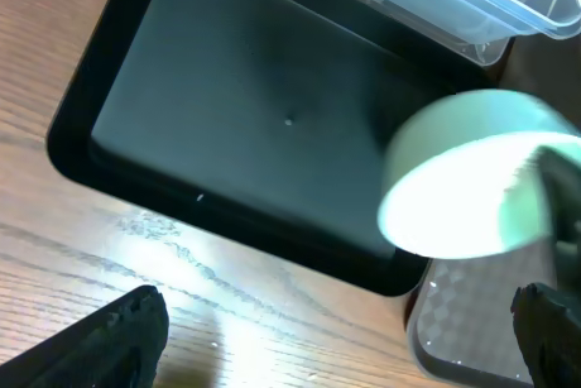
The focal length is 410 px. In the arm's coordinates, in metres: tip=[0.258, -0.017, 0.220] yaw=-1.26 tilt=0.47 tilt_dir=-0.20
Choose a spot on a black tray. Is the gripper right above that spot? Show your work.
Black tray: pixel (243, 95)
Spot straight below the gripper: (264, 189)
Offset right in the picture ≈ -0.016 m
Offset up in the picture ≈ 0.072 m
Picture right, in the arm's axes = (cos(yaw), sin(yaw)) = (cos(-1.26), sin(-1.26)) = (0.306, -0.952)
Picture up, in the arm's axes = (-sin(yaw), cos(yaw)) = (0.952, 0.306)
Move = offset right × picture right + offset up × picture up = -0.016 × (0.306, -0.952) + 0.072 × (0.952, 0.306) = (0.064, 0.037) m
Goal = tip + move = (0.258, -0.017) + (0.064, 0.037) = (0.322, 0.020) m
Length of the move = √(0.064² + 0.037²) = 0.074 m
Lined up (within 0.02 m)? 0.074 ≥ 0.02, so no
